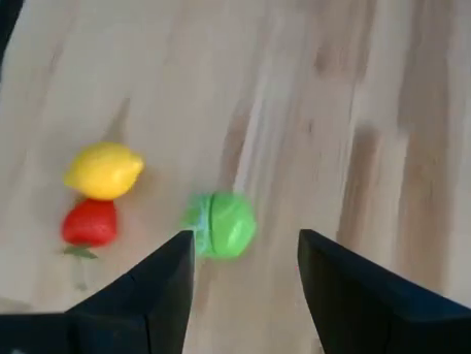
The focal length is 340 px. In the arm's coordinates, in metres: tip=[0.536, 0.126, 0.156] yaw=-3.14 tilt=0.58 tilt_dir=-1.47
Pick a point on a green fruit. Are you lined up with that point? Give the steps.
Green fruit: at (222, 224)
Going straight down, the gripper lands at: (244, 254)
Offset right in the image ≈ -0.015 m
Offset up in the image ≈ 0.020 m
Image right, in the arm's axes = (cos(yaw), sin(yaw)) = (cos(-3.14), sin(-3.14)) = (-1.000, -0.002)
Image up, in the arm's axes = (-sin(yaw), cos(yaw)) = (0.002, -1.000)
Move = offset right × image right + offset up × image up = -0.015 × (-1.000, -0.002) + 0.020 × (0.002, -1.000) = (0.015, -0.020) m
Goal = tip + move = (0.536, 0.126) + (0.015, -0.020) = (0.551, 0.106) m
Distance to move = √(0.015² + (-0.020)²) = 0.025 m
Lined up (within 0.02 m)? 0.025 ≥ 0.02, so no
